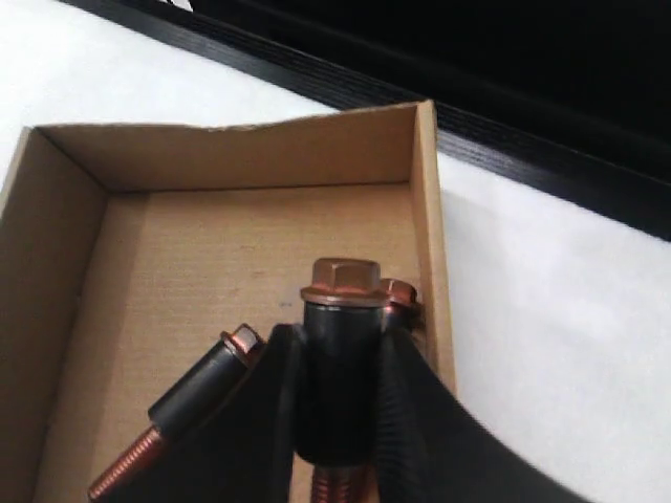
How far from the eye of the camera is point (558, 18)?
216 millimetres

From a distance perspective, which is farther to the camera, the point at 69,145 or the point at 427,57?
the point at 427,57

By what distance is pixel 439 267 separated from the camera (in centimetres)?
15.0

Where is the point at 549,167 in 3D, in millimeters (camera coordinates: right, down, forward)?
(88, -25, 216)

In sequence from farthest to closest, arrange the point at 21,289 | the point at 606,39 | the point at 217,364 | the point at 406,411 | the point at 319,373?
the point at 606,39 → the point at 21,289 → the point at 217,364 → the point at 319,373 → the point at 406,411

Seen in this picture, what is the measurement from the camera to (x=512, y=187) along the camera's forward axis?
0.696ft

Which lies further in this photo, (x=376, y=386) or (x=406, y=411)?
(x=376, y=386)

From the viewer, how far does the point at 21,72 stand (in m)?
0.279

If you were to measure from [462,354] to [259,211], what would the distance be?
102 mm

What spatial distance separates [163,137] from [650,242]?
0.616 feet

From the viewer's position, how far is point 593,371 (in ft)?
0.576

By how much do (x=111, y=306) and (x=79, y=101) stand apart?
119 millimetres

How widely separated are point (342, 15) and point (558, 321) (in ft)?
0.590

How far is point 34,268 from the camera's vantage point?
18.6 centimetres

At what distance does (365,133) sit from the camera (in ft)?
0.615

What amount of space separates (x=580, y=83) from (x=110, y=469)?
0.237m

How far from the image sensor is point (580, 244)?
197 millimetres

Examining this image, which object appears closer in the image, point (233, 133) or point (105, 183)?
point (233, 133)

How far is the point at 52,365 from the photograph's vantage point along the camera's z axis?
0.632 feet

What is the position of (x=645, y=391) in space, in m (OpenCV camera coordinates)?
(0.101, 0.055, 0.171)

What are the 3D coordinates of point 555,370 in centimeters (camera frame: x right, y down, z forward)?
(7.4, 4.9, 17.7)

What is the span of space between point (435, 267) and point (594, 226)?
8.7cm

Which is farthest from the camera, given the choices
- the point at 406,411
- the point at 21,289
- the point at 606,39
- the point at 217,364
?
the point at 606,39
